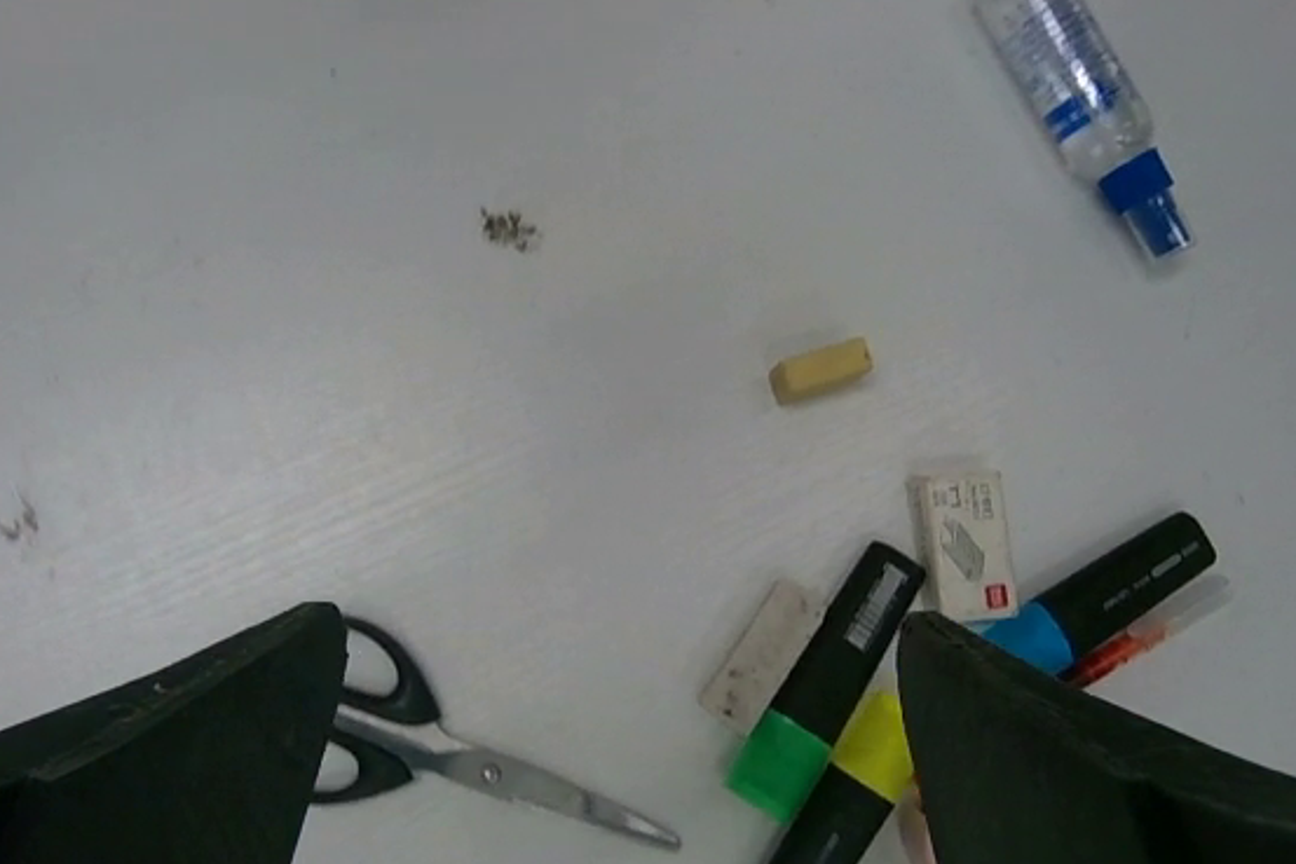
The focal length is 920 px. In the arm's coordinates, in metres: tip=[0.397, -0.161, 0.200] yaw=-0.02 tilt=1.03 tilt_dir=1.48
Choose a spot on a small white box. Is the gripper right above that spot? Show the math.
Small white box: at (957, 506)
Going straight down, the gripper lands at: (568, 643)
Gap right in the picture ≈ 0.137 m
Gap up in the picture ≈ 0.050 m
Picture right, in the arm's axes = (cos(yaw), sin(yaw)) = (cos(-0.02), sin(-0.02)) = (1.000, -0.020)
Picture up, in the arm's axes = (-sin(yaw), cos(yaw)) = (0.020, 1.000)
Move = gap right * picture right + gap up * picture up = 0.137 * (1.000, -0.020) + 0.050 * (0.020, 1.000) = (0.138, 0.047) m
Target = tip + move = (0.397, -0.161) + (0.138, 0.047) = (0.535, -0.114) m
Distance to move = sqrt(0.138^2 + 0.047^2) = 0.146 m
Lined up (within 0.02 m)? 0.146 >= 0.02, so no
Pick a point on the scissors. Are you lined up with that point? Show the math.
Scissors: at (394, 736)
Going straight down, the gripper lands at: (568, 643)
Gap right in the picture ≈ -0.059 m
Gap up in the picture ≈ -0.032 m
Picture right, in the arm's axes = (cos(yaw), sin(yaw)) = (cos(-0.02), sin(-0.02)) = (1.000, -0.020)
Picture up, in the arm's axes = (-sin(yaw), cos(yaw)) = (0.020, 1.000)
Move = gap right * picture right + gap up * picture up = -0.059 * (1.000, -0.020) + (-0.032) * (0.020, 1.000) = (-0.060, -0.031) m
Target = tip + move = (0.397, -0.161) + (-0.060, -0.031) = (0.337, -0.192) m
Distance to move = sqrt((-0.060)^2 + (-0.031)^2) = 0.068 m
Lined up (within 0.02 m)? 0.068 >= 0.02, so no
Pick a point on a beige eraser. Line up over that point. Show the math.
Beige eraser: at (802, 378)
Going straight down, the gripper lands at: (568, 643)
Gap right in the picture ≈ 0.078 m
Gap up in the picture ≈ 0.093 m
Picture right, in the arm's axes = (cos(yaw), sin(yaw)) = (cos(-0.02), sin(-0.02)) = (1.000, -0.020)
Picture up, in the arm's axes = (-sin(yaw), cos(yaw)) = (0.020, 1.000)
Move = gap right * picture right + gap up * picture up = 0.078 * (1.000, -0.020) + 0.093 * (0.020, 1.000) = (0.080, 0.091) m
Target = tip + move = (0.397, -0.161) + (0.080, 0.091) = (0.477, -0.070) m
Distance to move = sqrt(0.080^2 + 0.091^2) = 0.121 m
Lined up before moving (within 0.02 m)? 0.121 >= 0.02, so no
